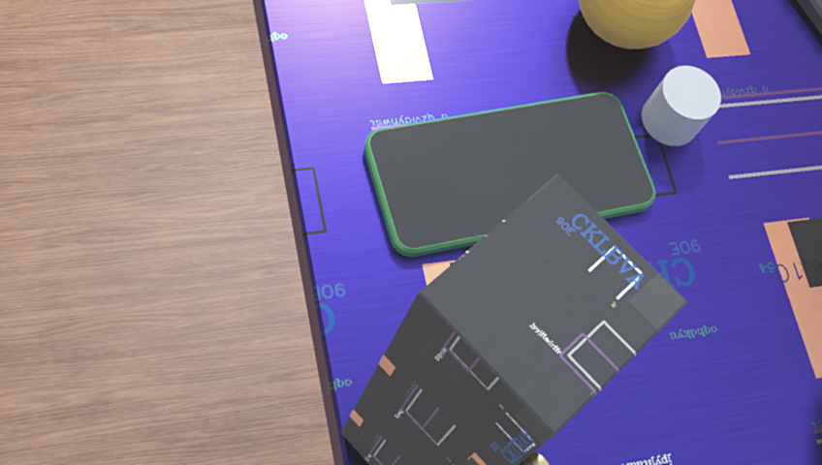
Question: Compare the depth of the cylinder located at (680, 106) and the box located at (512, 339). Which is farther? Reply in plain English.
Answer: The cylinder is the more distant one.

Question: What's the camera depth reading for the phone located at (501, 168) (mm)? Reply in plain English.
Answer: That's 600 mm.

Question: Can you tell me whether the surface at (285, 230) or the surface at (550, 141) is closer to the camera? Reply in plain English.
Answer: The surface at (550, 141) is nearer.

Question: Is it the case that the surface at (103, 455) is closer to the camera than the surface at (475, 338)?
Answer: nope

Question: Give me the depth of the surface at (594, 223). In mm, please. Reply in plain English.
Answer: About 392 mm from the camera.

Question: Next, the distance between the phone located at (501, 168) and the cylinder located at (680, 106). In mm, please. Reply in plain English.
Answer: I get 102 mm.

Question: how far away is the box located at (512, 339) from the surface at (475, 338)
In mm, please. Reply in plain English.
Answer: Around 12 mm, point to point.

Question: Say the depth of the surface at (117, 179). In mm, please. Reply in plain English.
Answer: Approximately 1409 mm.

